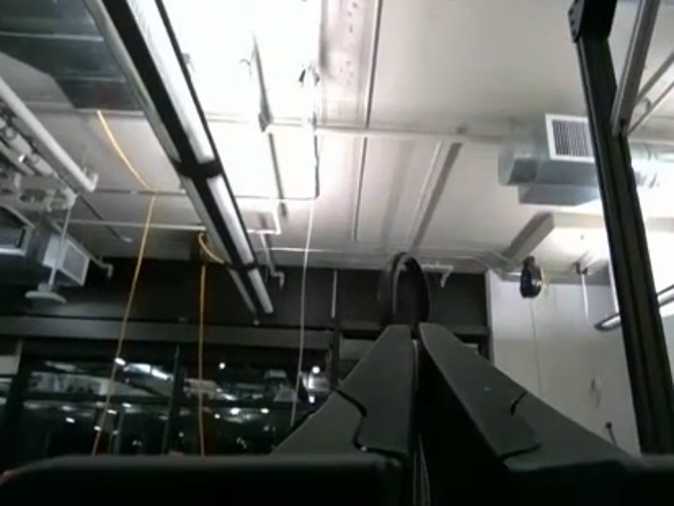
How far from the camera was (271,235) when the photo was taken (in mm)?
4140

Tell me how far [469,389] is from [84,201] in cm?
450.1

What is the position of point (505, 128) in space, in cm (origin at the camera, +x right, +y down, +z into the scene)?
(92.8, -68.8, 286.2)

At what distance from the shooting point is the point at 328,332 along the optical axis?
4651mm

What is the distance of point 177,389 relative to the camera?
4.566 meters

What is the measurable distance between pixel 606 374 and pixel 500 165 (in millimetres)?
2307

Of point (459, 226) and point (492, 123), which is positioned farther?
point (459, 226)

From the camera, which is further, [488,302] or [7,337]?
[7,337]

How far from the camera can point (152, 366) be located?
462.7 cm

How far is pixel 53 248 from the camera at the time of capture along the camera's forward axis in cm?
436.7

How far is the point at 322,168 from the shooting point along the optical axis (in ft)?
11.035

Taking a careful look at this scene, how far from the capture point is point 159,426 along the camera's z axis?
14.661 feet

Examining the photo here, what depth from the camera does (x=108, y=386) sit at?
15.109 feet

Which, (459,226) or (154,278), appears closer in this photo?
(459,226)

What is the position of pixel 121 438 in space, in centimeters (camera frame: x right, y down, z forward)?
(-177.9, 153.6, 445.7)

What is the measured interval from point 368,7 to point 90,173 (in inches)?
94.86

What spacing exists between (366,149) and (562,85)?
44.46 inches

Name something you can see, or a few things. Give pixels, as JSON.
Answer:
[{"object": "paintbrush", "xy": [408, 279]}]
